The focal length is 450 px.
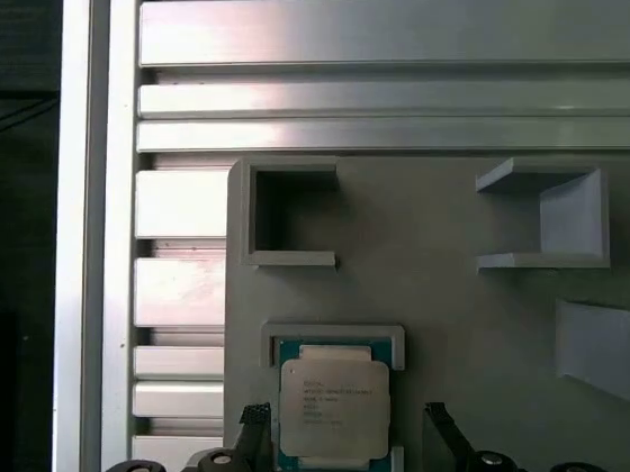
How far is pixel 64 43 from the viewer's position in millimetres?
210

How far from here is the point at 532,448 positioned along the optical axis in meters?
0.183

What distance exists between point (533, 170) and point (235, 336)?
5.27 inches

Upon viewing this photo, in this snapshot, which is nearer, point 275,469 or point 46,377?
point 275,469

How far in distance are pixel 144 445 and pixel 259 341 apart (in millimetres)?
72

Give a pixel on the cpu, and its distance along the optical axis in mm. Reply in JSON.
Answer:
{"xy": [333, 402], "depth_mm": 173}

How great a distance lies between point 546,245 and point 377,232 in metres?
0.070

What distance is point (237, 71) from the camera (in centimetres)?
20.8

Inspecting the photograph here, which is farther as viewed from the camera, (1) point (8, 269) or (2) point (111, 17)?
(1) point (8, 269)

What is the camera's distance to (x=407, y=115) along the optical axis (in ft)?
0.664

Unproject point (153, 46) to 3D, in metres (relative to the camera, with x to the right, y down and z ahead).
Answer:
(-0.075, -0.088, 0.209)

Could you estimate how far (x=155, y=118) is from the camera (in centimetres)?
21.0

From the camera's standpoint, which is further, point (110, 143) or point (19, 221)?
point (19, 221)

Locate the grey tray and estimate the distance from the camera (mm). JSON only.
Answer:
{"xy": [457, 309], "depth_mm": 189}

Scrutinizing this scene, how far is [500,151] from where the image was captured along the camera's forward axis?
7.86 inches

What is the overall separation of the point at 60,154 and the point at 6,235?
107.7 centimetres

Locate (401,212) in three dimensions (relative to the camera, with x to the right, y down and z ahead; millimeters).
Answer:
(37, -10, 193)

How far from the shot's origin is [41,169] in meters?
1.089

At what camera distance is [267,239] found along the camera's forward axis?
0.572 ft
